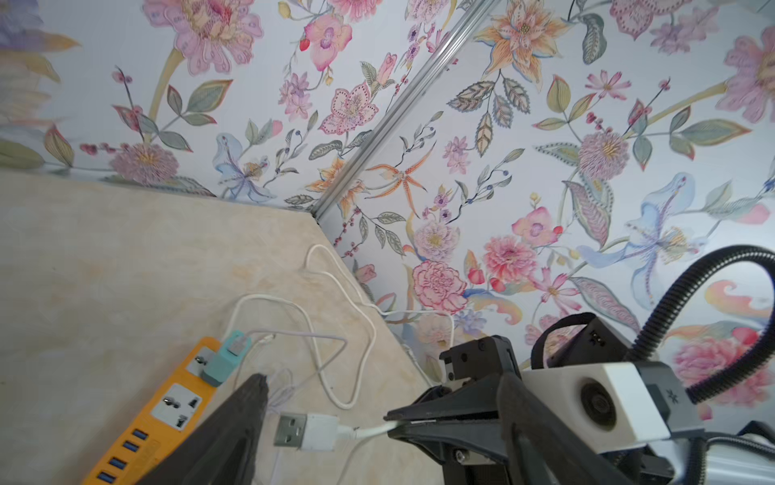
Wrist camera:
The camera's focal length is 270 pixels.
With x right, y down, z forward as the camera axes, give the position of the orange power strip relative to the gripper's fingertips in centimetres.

-21.3, 11.1, 17.3

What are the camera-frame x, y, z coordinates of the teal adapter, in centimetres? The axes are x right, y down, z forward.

-17.2, 12.3, 29.7

